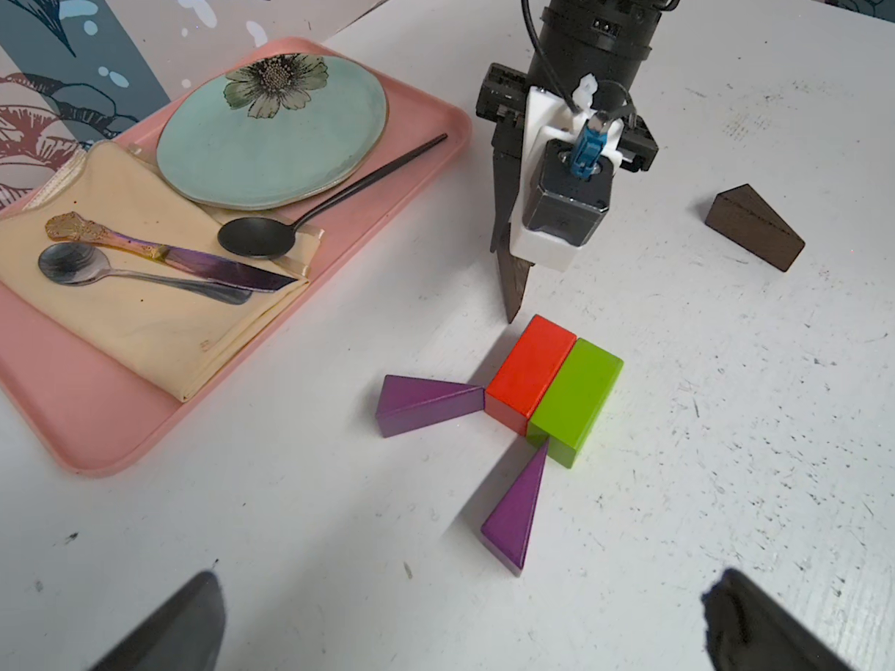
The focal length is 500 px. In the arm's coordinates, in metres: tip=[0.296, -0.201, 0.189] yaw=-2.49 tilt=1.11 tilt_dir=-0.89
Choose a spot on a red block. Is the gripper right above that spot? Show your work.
Red block: pixel (518, 388)
Where the gripper would land: (488, 658)
Error right in the picture: about 0.021 m
Error up in the picture: about 0.118 m
Picture right, in the arm's axes = (cos(yaw), sin(yaw)) = (cos(-2.49), sin(-2.49)) = (-0.795, -0.606)
Picture up, in the arm's axes = (-sin(yaw), cos(yaw)) = (0.606, -0.795)
Move = error right * picture right + error up * picture up = 0.021 * (-0.795, -0.606) + 0.118 * (0.606, -0.795) = (0.055, -0.107) m
Target = tip + move = (0.296, -0.201) + (0.055, -0.107) = (0.351, -0.308) m
Length of the move = sqrt(0.055^2 + (-0.107)^2) = 0.120 m
Lined up (within 0.02 m)? 0.120 >= 0.02, so no
